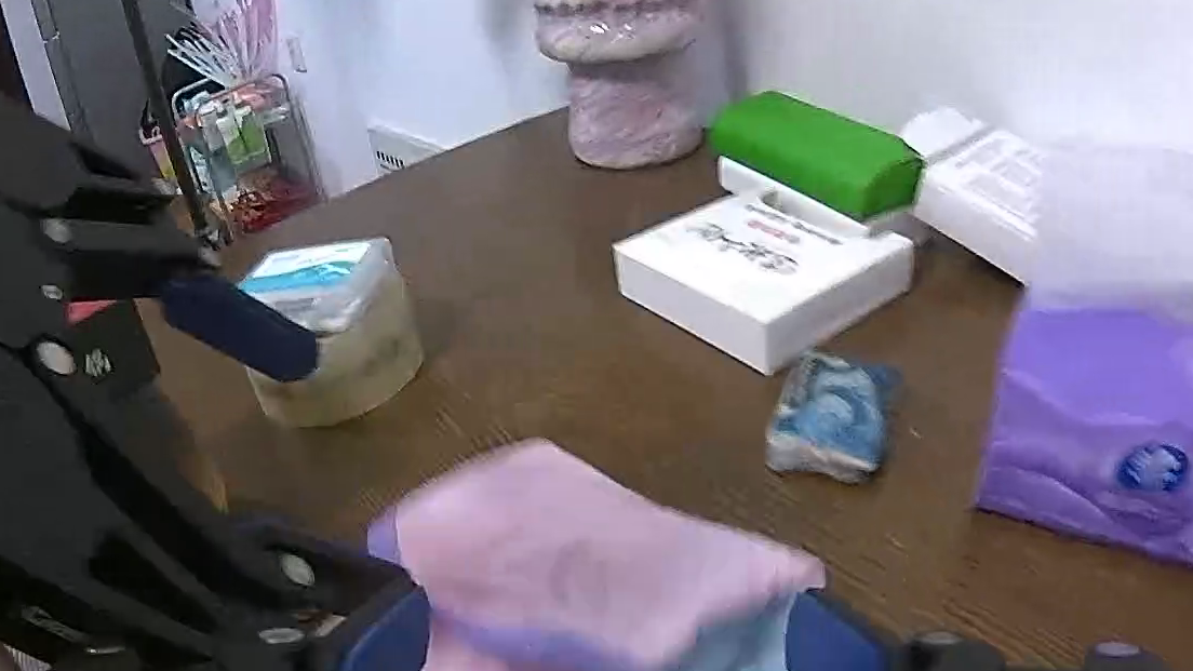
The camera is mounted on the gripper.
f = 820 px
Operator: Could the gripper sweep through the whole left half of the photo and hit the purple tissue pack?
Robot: no
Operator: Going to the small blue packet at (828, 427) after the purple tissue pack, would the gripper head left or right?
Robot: left
